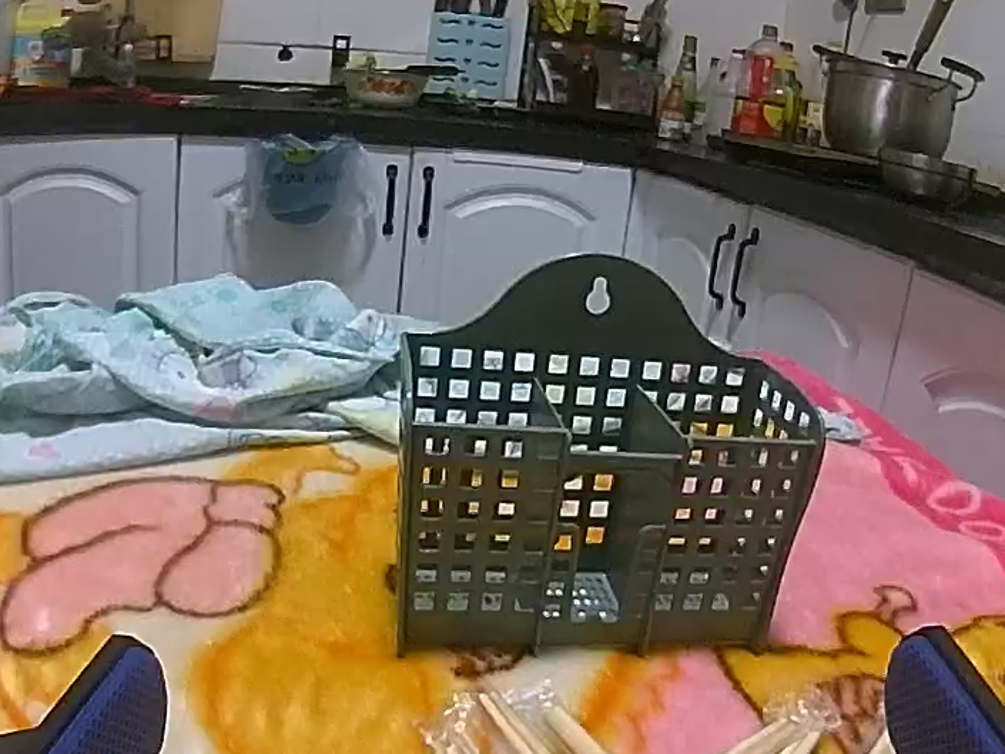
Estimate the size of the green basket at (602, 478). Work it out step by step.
Real span ≈ 17.5 cm
Opposite edges: (610, 257), (610, 647)
Apparent span = 647 - 257 = 390 px
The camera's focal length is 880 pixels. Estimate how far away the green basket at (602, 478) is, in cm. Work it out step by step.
Depth = focal length · real span / apparent span = 880 · 17.5 / 390 = 39.5 cm
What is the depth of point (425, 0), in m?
1.887
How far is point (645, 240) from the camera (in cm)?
154.4
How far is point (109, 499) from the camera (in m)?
0.449
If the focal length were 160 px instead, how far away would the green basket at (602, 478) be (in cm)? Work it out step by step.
Depth = focal length · real span / apparent span = 160 · 17.5 / 390 = 7.2 cm
